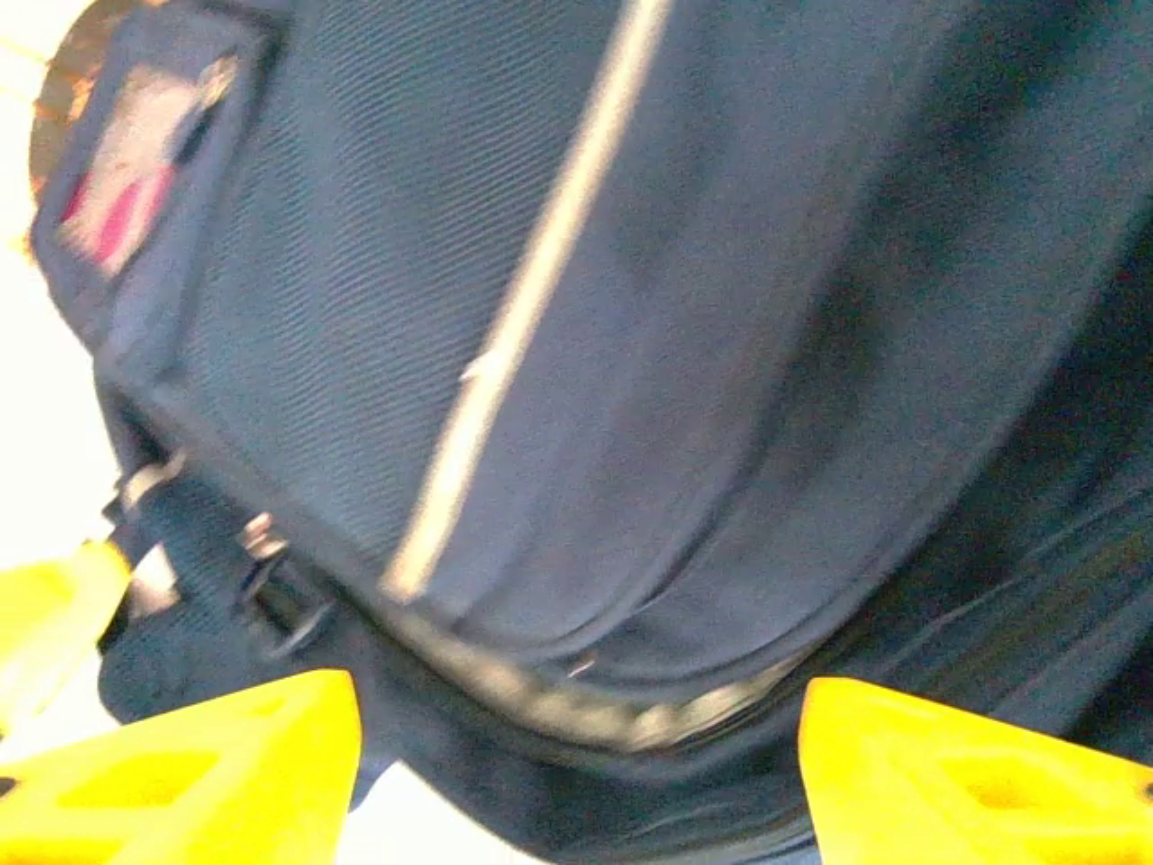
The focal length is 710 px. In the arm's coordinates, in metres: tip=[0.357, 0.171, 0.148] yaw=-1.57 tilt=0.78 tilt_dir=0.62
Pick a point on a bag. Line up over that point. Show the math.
Bag: pixel (595, 373)
Where the gripper would land: (744, 656)
Gap right in the picture ≈ -0.019 m
Gap up in the picture ≈ 0.058 m
Picture right, in the arm's axes = (cos(yaw), sin(yaw)) = (cos(-1.57), sin(-1.57)) = (0.001, -1.000)
Picture up, in the arm's axes = (-sin(yaw), cos(yaw)) = (1.000, 0.001)
Move = gap right * picture right + gap up * picture up = -0.019 * (0.001, -1.000) + 0.058 * (1.000, 0.001) = (0.058, 0.019) m
New position = tip + move = (0.357, 0.171) + (0.058, 0.019) = (0.415, 0.190) m
Length of the move = sqrt(0.058^2 + 0.019^2) = 0.061 m
Lined up to begin with (within 0.02 m)? 0.061 >= 0.02, so no
